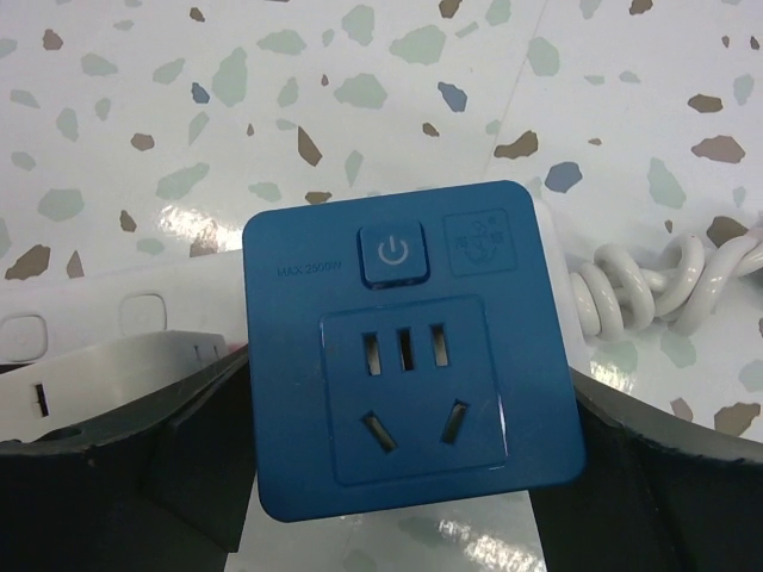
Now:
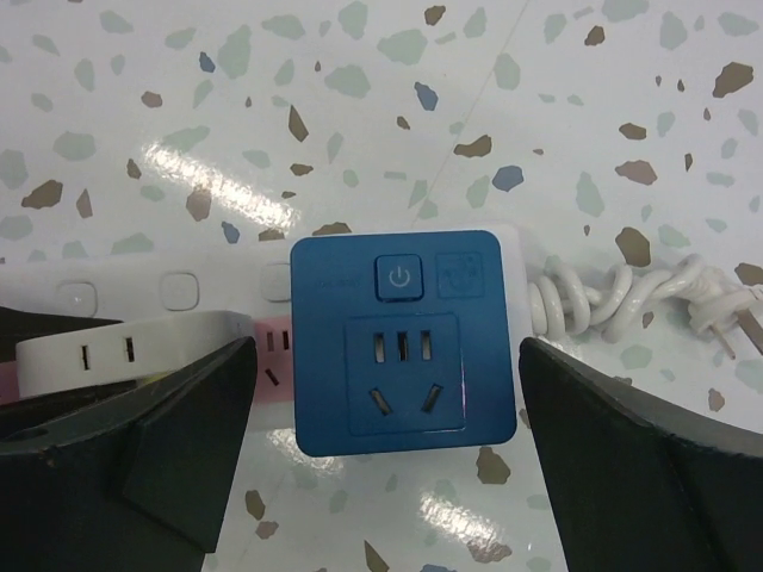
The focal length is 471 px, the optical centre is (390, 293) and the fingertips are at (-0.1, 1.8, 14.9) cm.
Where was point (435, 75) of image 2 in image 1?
[460, 72]
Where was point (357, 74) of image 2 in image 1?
[370, 83]
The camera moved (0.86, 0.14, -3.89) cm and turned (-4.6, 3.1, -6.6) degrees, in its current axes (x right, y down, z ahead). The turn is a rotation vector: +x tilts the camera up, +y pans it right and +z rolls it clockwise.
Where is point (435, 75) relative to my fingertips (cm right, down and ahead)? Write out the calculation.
Match in image 1: (460, 72)
Lens distortion: small
With the camera's turn undone = (460, 72) rotated by (4.6, -3.1, 6.6) degrees = (464, 35)
Shift in y = 35 - 75 = -40 px
Pixels from centre = 35 - 293 = -258 px
Depth = (focal length * move down - pixels from centre * move ahead) / shift = (471 * 0.14 - (-258) * (-3.89)) / (-40) = (65.94 - 1003.62) / (-40) = -937.68 / (-40) = 23.4 cm
Right of the camera = (x - centre x) * depth / focal length = (435 - 390) * 23.4 / 471 = 2.2 cm
Down from the camera = (y - centre y) * depth / focal length = (75 - 293) * 23.4 / 471 = -10.8 cm
From the fingertips = (right, down, depth) - fingertips = (2.2, -10.8, 23.4) - (-0.1, 1.8, 14.9) = (2.3, -12.6, 8.5) cm
Between the fingers? no
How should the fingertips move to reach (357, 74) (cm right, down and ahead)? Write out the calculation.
Match in image 1: (370, 83)
Lens distortion: small
With the camera's turn undone = (370, 83) rotated by (4.6, -3.1, 6.6) degrees = (371, 33)
Shift in y = 33 - 74 = -41 px
Pixels from centre = 33 - 293 = -260 px
Depth = (focal length * move down - pixels from centre * move ahead) / shift = (471 * 0.14 - (-260) * (-3.89)) / (-41) = (65.94 - 1011.4) / (-41) = -945.46 / (-41) = 23.1 cm
Right of the camera = (x - centre x) * depth / focal length = (357 - 390) * 23.1 / 471 = -1.6 cm
Down from the camera = (y - centre y) * depth / focal length = (74 - 293) * 23.1 / 471 = -10.7 cm
From the fingertips = (right, down, depth) - fingertips = (-1.6, -10.7, 23.1) - (-0.1, 1.8, 14.9) = (-1.5, -12.5, 8.2) cm
Between the fingers? no
